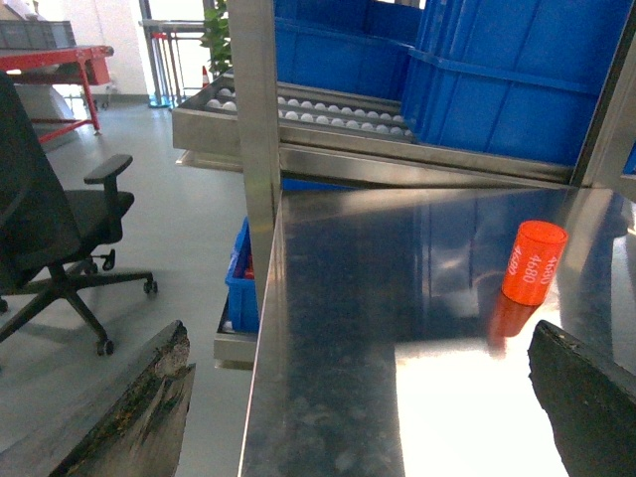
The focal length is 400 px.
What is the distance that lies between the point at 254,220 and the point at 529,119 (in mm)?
560

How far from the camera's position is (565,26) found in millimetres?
684

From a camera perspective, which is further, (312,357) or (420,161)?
(420,161)

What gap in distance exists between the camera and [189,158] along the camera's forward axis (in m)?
0.763

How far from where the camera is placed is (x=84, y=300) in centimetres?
170.6

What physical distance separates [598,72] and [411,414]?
72.8 centimetres

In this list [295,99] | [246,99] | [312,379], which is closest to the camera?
[312,379]

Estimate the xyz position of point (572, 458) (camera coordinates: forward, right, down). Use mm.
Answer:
(85, 53, 46)

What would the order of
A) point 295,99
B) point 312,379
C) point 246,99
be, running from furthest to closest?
point 295,99 > point 246,99 > point 312,379

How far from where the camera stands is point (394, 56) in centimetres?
115.4

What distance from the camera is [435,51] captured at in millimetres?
766

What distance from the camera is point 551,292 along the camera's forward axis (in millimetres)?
463

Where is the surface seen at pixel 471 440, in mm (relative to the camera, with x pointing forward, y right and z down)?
(303, 111, 148)

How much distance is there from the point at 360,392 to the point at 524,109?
667 mm

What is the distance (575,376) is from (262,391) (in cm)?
28.9

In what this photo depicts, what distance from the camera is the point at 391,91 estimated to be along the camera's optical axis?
120.8cm

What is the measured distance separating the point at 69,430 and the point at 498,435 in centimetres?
32.1

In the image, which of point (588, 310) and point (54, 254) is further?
point (54, 254)

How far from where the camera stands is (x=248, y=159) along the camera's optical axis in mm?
687

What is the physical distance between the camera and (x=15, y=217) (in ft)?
3.865

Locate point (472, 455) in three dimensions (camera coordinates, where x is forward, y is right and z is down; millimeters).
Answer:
(292, 109, 155)

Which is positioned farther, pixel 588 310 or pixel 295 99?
pixel 295 99

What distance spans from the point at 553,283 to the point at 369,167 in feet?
1.211
